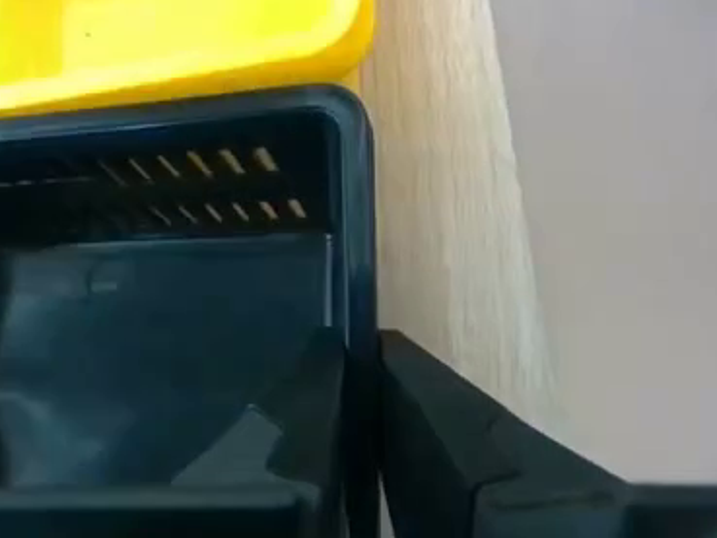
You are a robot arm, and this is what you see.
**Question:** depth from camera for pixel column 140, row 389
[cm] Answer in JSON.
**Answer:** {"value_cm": 15.6}

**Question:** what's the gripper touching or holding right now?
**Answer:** its fingers look to be closed around the rim of the dark basket.

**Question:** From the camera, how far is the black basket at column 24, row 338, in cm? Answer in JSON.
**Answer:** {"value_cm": 16.2}

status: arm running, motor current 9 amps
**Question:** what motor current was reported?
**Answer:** 9 amps

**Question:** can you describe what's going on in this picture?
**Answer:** a dark, empty-looking basket with slots in its side sits on a light wood surface, with the gripper's black fingers at its rim. part of a yellow container shows behind it, and there's a plain greyish area off to the right.

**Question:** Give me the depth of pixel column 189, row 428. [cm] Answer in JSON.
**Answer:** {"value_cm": 15.2}

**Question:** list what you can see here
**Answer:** dark slotted basket, yellow container, light wood surface, black gripper fingers

